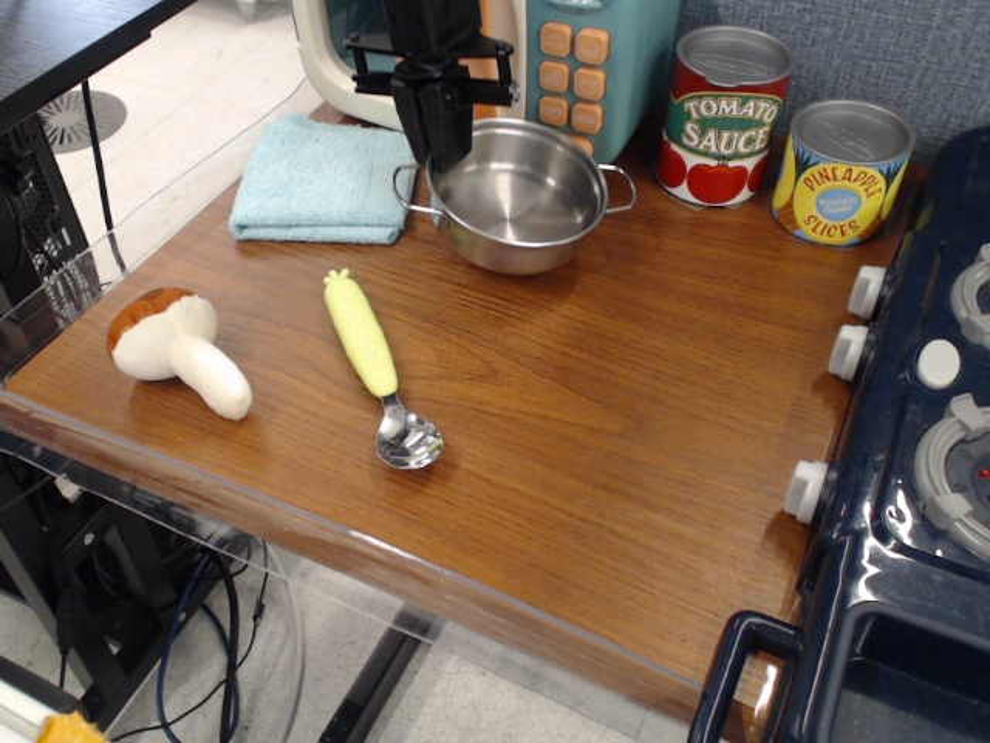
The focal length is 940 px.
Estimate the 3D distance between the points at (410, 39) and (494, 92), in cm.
5.0
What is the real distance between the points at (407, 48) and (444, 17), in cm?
2.5
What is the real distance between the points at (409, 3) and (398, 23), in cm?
1.4
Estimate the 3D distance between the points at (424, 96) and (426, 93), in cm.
0.2
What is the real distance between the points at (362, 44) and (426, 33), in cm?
5.2
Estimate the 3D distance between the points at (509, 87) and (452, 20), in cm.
4.7
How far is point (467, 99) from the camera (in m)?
0.489
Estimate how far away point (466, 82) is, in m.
0.485
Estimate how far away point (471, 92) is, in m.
0.485
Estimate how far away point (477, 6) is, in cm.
49.6
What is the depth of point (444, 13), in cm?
47.4
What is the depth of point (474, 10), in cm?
49.4
